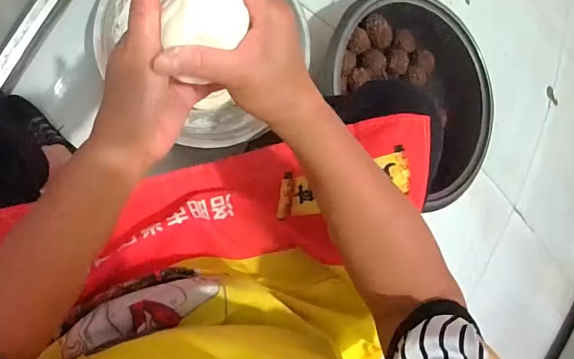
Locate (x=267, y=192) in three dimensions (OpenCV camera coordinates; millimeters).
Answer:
(-23, 15, 528)

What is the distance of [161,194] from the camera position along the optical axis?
0.506 metres

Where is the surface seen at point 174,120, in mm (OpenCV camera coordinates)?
(-80, -43, 311)

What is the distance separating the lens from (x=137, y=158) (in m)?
0.278

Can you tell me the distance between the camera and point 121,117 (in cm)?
25.8

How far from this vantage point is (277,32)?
27.6 centimetres

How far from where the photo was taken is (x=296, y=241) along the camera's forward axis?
509 mm

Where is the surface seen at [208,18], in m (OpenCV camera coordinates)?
(-0.043, -0.098, 0.254)

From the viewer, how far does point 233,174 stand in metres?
0.537

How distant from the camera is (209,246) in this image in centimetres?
50.3

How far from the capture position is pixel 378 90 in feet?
1.868

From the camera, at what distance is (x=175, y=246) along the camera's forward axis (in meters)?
0.477
